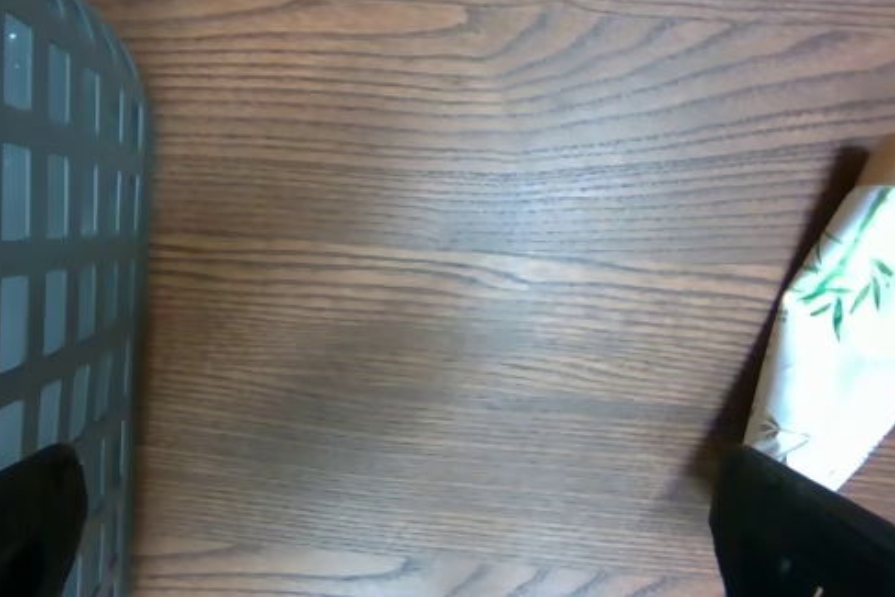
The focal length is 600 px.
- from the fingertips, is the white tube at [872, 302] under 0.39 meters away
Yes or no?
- yes
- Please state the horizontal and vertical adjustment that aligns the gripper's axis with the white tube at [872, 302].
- right: 0.220 meters / down: 0.059 meters
